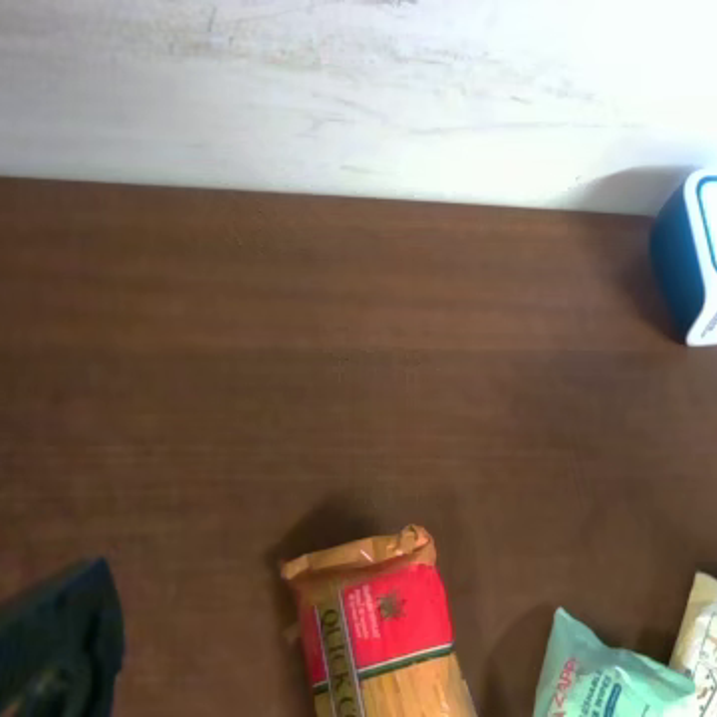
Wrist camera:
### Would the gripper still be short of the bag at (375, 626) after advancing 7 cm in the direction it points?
Yes

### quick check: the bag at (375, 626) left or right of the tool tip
Left, I think.

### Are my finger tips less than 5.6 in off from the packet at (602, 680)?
No

